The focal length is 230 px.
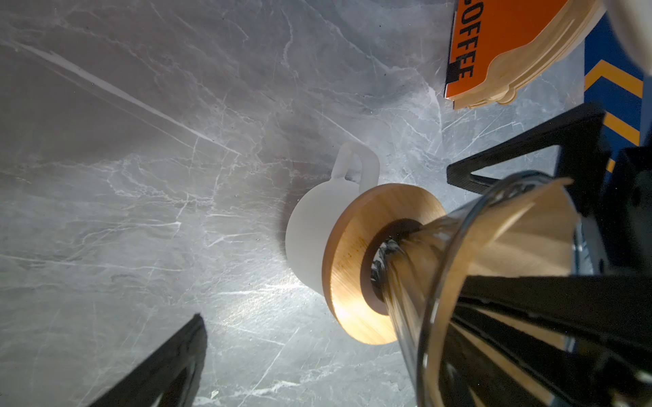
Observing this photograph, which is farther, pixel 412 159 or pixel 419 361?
pixel 412 159

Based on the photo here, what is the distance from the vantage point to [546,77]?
36.1 centimetres

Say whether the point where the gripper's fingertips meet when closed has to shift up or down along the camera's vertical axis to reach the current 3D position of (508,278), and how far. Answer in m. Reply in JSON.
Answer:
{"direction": "up", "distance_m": 0.022}

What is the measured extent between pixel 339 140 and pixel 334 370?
242 millimetres

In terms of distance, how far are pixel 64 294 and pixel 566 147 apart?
0.33m

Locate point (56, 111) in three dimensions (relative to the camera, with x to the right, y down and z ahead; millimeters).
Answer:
(-166, -52, 145)

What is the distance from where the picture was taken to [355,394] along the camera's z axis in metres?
0.28

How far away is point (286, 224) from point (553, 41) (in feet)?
1.03

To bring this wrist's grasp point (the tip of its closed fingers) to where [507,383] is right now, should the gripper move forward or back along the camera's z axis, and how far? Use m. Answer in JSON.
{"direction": "back", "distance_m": 0.034}

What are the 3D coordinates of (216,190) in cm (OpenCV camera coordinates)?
(-8.3, -0.7, 18.8)

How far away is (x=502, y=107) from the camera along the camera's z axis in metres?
0.33

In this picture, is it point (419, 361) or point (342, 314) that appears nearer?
point (419, 361)

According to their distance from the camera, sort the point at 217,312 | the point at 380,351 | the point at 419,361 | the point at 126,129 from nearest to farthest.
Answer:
the point at 419,361, the point at 126,129, the point at 217,312, the point at 380,351

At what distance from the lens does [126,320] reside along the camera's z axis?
17.4 cm

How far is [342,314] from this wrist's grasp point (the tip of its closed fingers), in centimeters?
4.4

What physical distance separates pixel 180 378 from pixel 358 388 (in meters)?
0.28

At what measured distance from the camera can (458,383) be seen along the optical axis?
7.8cm

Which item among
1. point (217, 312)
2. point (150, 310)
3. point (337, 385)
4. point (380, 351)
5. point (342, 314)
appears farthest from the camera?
point (380, 351)

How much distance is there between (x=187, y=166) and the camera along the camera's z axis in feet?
0.58

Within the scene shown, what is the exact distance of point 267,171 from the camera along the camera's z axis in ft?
0.67

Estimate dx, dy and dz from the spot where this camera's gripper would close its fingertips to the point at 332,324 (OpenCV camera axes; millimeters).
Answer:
(17, 79, 159)

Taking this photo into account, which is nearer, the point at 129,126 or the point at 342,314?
the point at 342,314

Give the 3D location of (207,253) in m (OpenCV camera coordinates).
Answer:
(-0.092, 0.042, 0.191)

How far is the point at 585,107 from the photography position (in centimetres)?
12.7

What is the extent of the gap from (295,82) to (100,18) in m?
0.13

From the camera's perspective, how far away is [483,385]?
0.06m

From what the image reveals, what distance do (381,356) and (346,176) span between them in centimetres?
22.4
